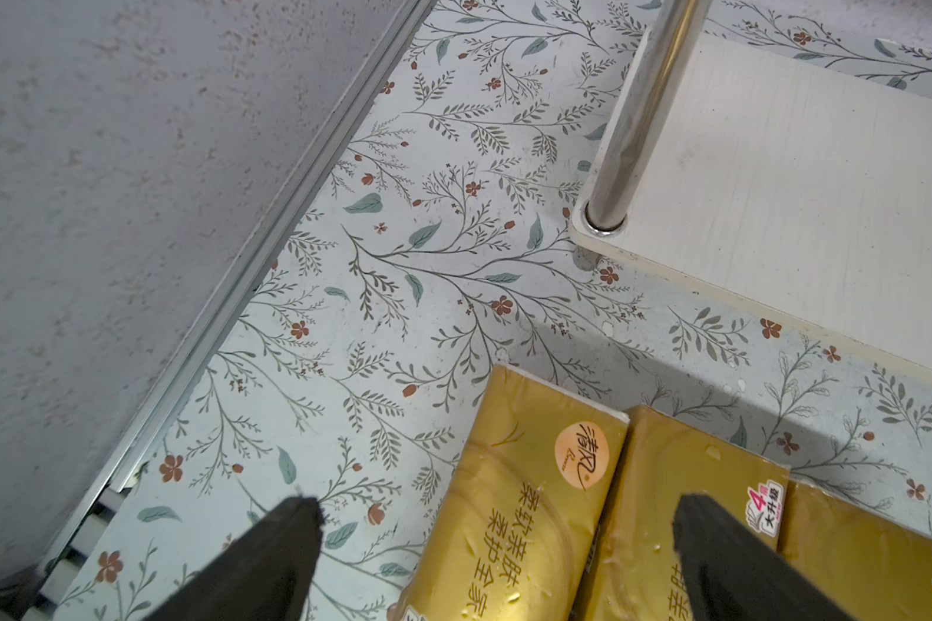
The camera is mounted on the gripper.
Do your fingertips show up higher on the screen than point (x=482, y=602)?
yes
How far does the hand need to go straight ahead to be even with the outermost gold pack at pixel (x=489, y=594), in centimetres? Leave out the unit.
4.5
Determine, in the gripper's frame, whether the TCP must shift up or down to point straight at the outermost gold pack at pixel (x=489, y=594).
down
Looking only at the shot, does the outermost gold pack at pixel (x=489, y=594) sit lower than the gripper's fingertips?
yes
